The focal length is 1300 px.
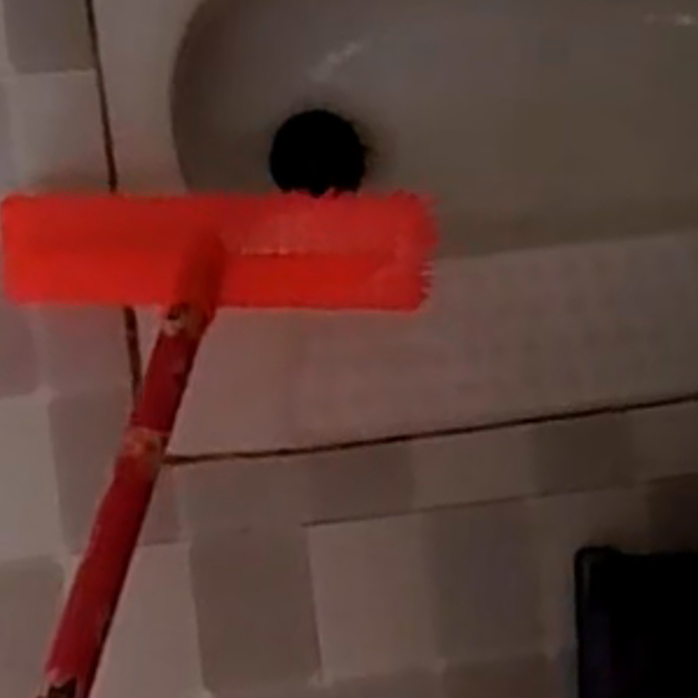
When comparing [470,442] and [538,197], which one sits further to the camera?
[538,197]

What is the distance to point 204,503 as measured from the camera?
81.3 cm

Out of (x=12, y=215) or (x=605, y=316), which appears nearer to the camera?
(x=12, y=215)

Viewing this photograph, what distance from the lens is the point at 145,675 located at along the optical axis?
0.797 meters

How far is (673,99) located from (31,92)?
44.2 centimetres

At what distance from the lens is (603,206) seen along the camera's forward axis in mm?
967

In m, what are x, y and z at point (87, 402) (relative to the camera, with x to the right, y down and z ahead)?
(-0.163, 0.034, 0.820)

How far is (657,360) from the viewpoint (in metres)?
0.856

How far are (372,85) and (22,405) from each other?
354mm

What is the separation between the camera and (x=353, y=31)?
0.953 meters

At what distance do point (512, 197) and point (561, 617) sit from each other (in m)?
0.323

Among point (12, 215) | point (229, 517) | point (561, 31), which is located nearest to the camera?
point (12, 215)

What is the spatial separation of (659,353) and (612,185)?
160 millimetres

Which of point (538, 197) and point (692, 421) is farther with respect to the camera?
point (538, 197)

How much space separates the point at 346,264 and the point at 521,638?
0.920ft

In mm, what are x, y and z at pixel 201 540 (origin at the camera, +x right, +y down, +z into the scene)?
(-91, 119, 810)

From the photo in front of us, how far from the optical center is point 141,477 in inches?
24.05

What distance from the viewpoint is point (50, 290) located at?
754 mm

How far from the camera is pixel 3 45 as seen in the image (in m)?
0.814

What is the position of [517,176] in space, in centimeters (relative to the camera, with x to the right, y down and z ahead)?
(12.5, -12.8, 97.3)

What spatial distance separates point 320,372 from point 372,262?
4.99 inches

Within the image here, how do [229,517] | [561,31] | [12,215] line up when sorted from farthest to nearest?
[561,31] > [229,517] > [12,215]

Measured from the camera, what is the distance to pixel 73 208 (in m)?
0.745
